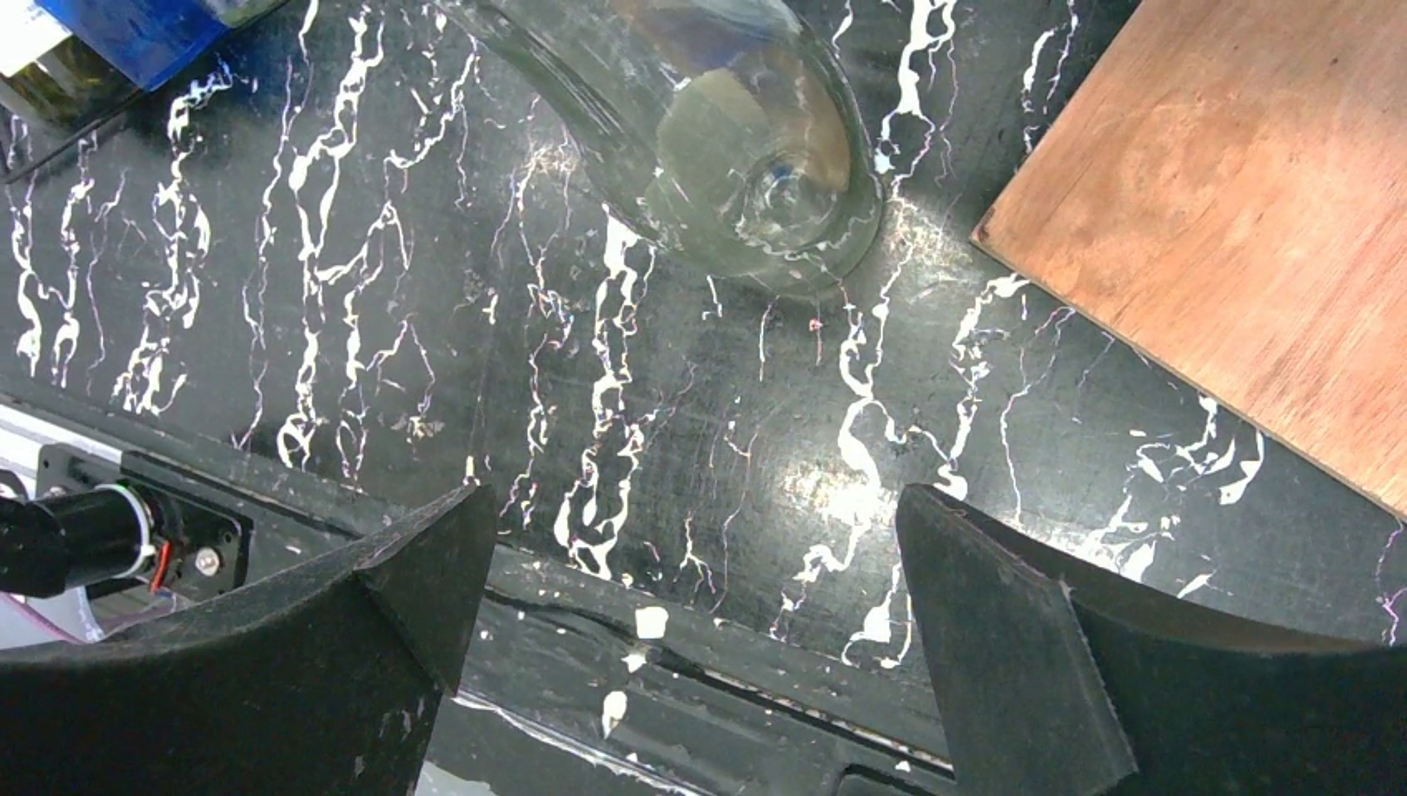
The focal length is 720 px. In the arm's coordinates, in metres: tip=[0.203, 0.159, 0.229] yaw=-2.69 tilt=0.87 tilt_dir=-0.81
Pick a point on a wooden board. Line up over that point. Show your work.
Wooden board: pixel (1198, 211)
Going straight down, the gripper lands at: (839, 419)
Gap right in the picture ≈ 0.147 m
Gap up in the picture ≈ 0.089 m
Picture right, in the arm's axes = (cos(yaw), sin(yaw)) = (cos(-2.69), sin(-2.69)) = (-0.900, -0.436)
Picture up, in the arm's axes = (-sin(yaw), cos(yaw)) = (0.436, -0.900)
Move = gap right × picture right + gap up × picture up = 0.147 × (-0.900, -0.436) + 0.089 × (0.436, -0.900) = (-0.093, -0.144) m
Goal = tip + move = (0.203, 0.159) + (-0.093, -0.144) = (0.110, 0.015) m
Distance to move = √((-0.093)² + (-0.144)²) = 0.171 m
Lined up before the move (within 0.02 m)? 0.171 ≥ 0.02, so no
